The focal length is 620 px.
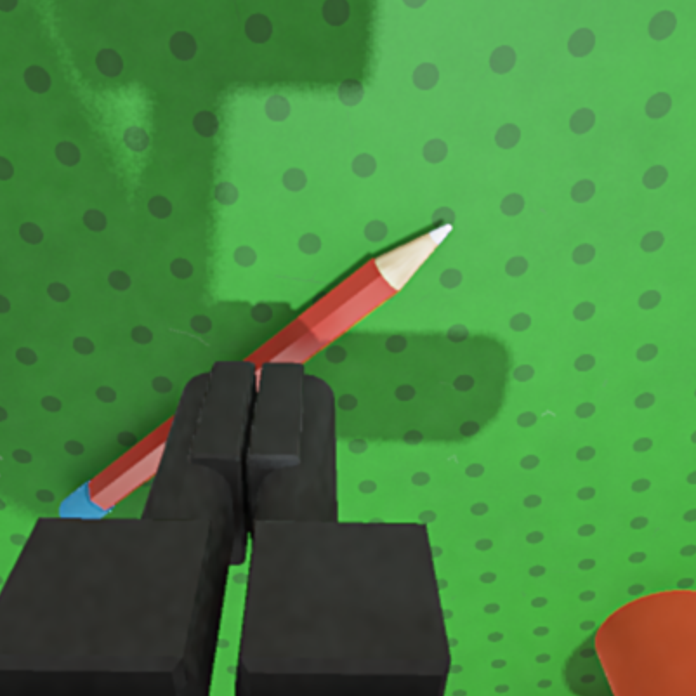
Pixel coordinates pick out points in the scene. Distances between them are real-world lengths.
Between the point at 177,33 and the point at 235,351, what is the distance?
0.224 feet

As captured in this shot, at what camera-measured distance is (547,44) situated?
0.11 m

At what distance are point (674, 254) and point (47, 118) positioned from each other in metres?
0.13

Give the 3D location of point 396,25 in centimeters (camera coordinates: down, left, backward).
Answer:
(-5.8, -0.9, -10.7)

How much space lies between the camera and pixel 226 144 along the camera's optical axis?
11.8 centimetres

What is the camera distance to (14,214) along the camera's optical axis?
12.4 centimetres

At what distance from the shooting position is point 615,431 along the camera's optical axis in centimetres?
15.9

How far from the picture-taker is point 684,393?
0.503 feet

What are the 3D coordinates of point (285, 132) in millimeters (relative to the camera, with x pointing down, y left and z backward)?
(-42, 12, -117)

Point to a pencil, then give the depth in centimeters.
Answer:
[280,348], 13.4 centimeters

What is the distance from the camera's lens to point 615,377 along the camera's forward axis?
0.15 meters

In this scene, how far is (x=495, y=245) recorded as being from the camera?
13.1cm

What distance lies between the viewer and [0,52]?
0.352 ft
